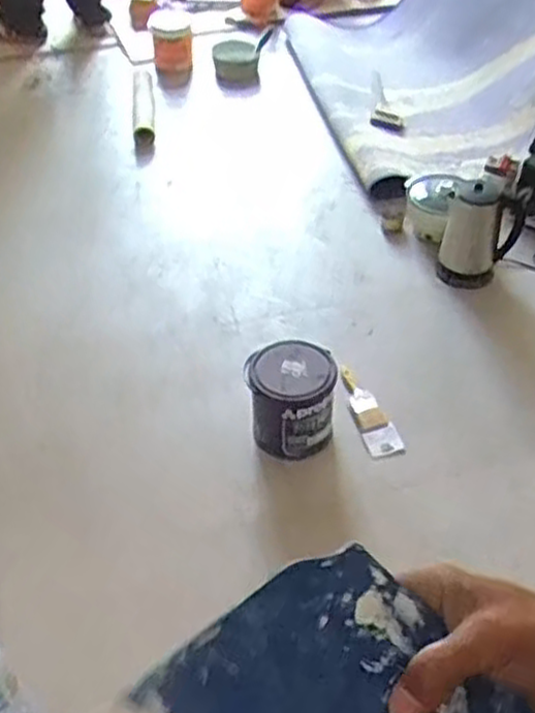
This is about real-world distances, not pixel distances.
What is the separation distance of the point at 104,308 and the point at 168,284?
193mm

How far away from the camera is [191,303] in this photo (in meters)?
2.09

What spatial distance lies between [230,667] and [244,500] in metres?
1.44

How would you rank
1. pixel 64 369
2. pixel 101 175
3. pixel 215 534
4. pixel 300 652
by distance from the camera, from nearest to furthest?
pixel 300 652 → pixel 215 534 → pixel 64 369 → pixel 101 175

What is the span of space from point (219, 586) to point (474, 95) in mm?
1797

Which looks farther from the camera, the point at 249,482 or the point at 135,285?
the point at 135,285

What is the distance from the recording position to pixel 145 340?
203.3 centimetres

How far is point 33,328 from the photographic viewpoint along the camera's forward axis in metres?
2.10

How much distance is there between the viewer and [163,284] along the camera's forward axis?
208.7 centimetres

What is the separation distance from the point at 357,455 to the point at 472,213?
2.374 feet

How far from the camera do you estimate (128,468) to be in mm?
1786

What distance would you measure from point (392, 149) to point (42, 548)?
1.58 metres

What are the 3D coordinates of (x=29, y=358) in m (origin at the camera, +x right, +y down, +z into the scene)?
(-0.595, 0.005, 2.015)

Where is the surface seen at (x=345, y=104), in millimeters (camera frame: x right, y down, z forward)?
(276, -885, 2852)

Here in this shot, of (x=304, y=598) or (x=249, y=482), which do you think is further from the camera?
(x=249, y=482)

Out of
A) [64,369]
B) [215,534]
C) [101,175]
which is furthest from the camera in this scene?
[101,175]

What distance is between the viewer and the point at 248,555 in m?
1.69

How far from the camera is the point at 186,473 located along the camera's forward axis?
1790 millimetres

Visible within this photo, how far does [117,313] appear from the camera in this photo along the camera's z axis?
2.12 m

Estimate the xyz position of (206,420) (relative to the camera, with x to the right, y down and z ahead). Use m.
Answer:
(-0.145, 0.151, 1.883)

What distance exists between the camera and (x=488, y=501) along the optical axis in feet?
5.80

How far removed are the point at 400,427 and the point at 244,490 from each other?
1.261 feet

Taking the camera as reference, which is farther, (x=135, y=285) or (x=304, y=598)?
(x=135, y=285)
